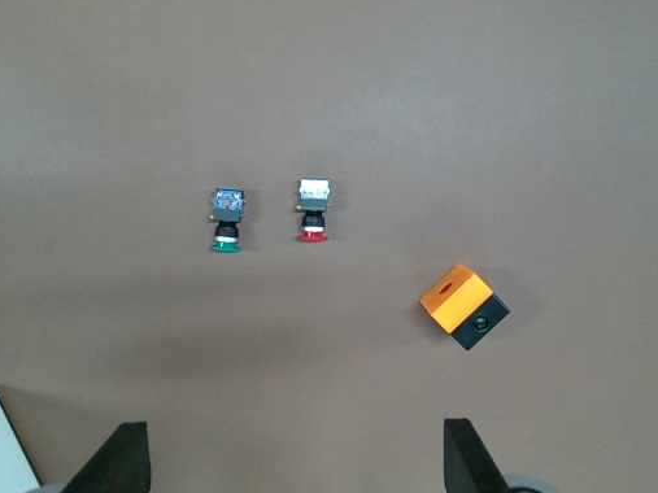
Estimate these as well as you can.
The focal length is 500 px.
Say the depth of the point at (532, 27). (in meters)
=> 0.620 m
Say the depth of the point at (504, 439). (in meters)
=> 0.696 m
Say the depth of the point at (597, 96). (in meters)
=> 0.631 m
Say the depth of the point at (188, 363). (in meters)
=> 0.674 m
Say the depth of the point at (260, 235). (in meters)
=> 0.654 m
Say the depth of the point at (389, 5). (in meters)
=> 0.615 m
